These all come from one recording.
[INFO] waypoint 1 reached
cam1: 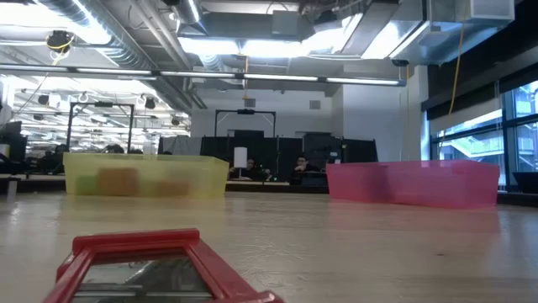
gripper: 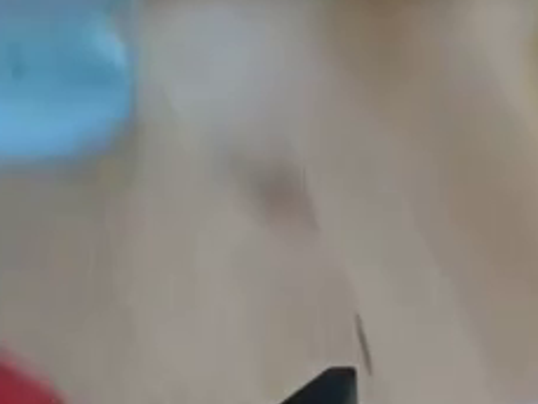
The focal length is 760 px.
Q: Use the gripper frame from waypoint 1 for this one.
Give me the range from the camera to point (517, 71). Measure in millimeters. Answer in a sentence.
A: I'd say 462 mm.
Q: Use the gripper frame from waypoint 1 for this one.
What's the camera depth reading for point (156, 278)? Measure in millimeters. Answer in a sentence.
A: It's 347 mm away.
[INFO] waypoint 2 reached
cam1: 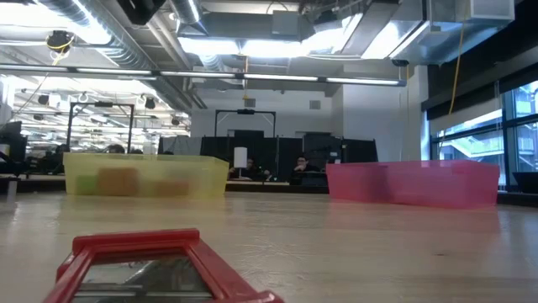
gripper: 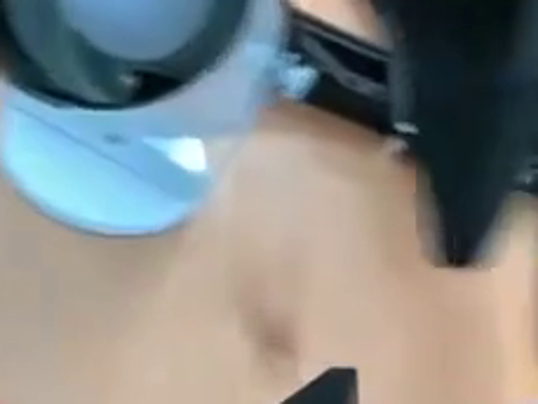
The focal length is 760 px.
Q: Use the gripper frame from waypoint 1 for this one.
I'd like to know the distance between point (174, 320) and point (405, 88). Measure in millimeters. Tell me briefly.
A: roughly 196 mm
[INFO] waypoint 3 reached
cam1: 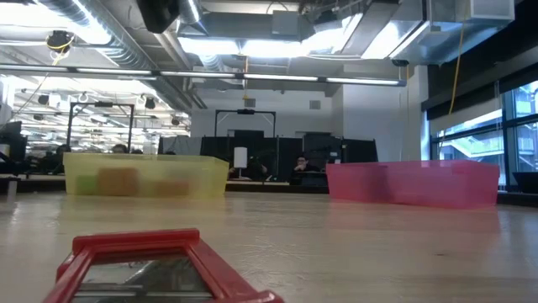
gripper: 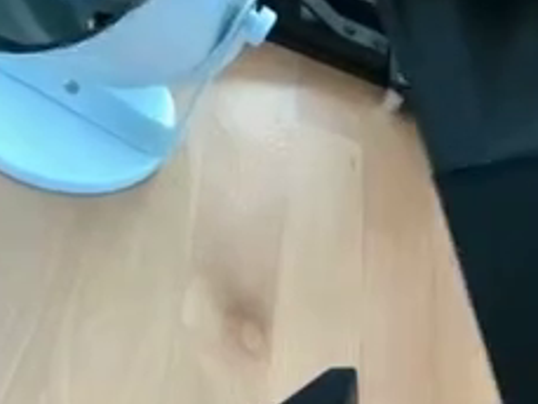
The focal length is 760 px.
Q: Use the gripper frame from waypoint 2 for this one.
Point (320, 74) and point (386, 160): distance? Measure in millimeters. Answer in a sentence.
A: I'd say 74 mm.
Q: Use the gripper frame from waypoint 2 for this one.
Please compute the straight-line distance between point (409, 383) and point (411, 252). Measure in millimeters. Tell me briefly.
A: Roughly 100 mm.
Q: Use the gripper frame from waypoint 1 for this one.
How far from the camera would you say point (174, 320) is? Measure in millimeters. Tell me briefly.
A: Close to 334 mm.
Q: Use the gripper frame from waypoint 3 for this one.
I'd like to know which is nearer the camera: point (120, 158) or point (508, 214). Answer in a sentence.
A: Point (508, 214) is the nearer one.
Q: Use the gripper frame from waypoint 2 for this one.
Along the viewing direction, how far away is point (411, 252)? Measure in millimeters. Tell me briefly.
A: 497 mm.
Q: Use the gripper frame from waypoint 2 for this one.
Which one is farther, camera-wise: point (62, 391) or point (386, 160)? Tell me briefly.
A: Point (386, 160), by depth.
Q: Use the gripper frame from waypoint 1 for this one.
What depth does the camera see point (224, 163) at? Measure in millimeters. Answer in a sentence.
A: The depth is 393 mm.
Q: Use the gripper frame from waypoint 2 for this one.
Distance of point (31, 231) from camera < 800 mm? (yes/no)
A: yes
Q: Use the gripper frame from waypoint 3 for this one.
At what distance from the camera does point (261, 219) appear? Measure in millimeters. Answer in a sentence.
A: It's about 422 mm away.
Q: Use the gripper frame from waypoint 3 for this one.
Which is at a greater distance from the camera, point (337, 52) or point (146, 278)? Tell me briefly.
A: Point (337, 52), by depth.
